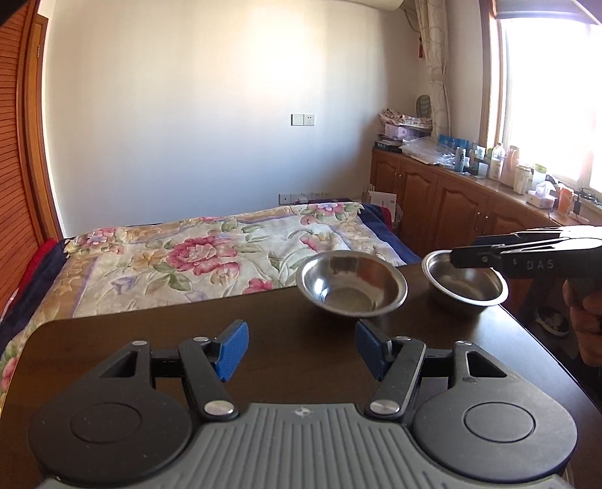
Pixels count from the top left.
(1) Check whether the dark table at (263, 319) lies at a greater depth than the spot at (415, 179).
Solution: No
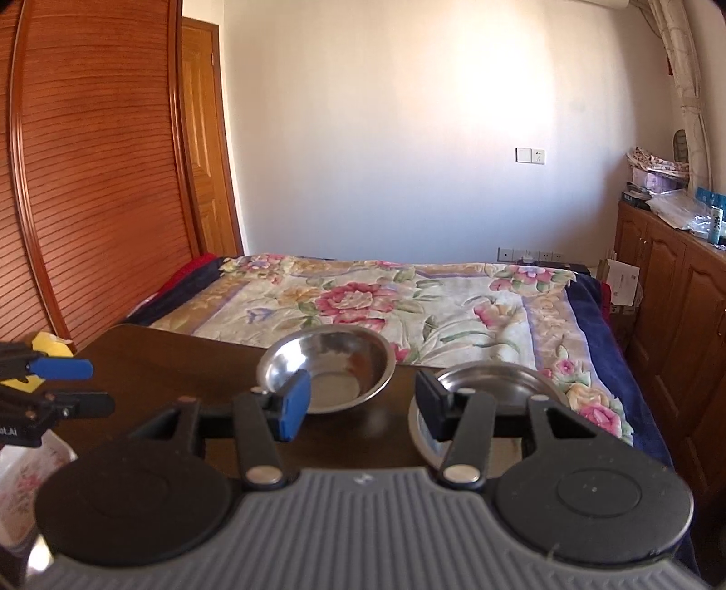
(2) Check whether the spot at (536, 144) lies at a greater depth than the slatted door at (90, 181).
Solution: Yes
